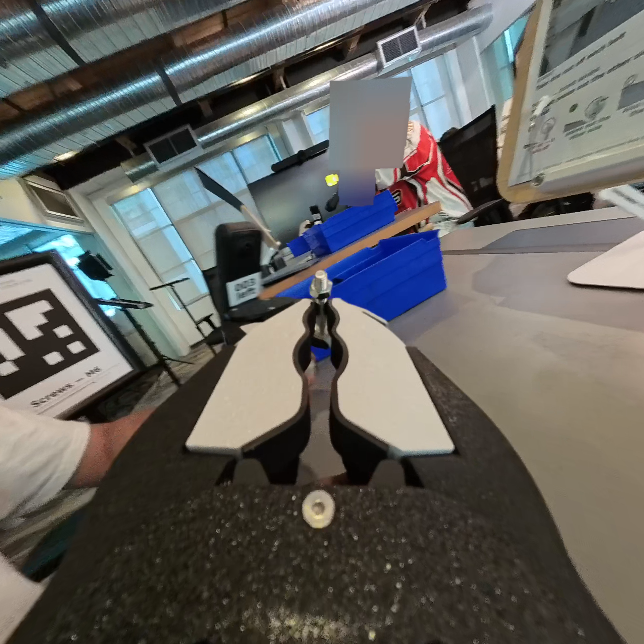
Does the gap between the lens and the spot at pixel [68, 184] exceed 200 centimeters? Yes.
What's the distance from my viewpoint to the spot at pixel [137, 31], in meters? I'd say 2.054 meters.
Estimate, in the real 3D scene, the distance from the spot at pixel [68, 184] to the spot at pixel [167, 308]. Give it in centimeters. They're about 207.9 centimeters apart.
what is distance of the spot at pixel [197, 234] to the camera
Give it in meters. It's roughly 4.700 meters from the lens.
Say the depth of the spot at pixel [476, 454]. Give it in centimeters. Somewhere near 6.2 centimeters.
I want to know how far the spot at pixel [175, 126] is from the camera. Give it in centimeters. Maybe 374.7 centimeters.
